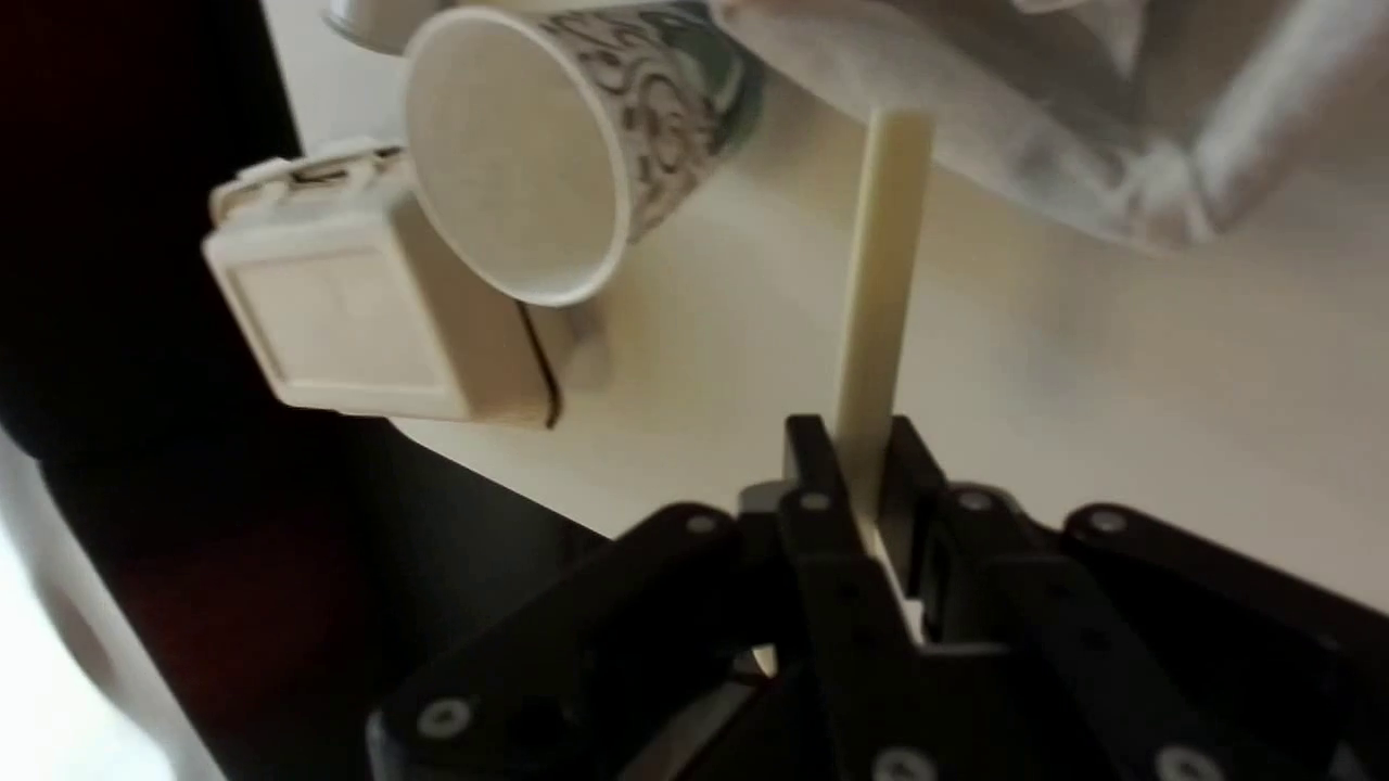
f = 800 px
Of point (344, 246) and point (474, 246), point (344, 246) is lower.
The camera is 285mm above the table.
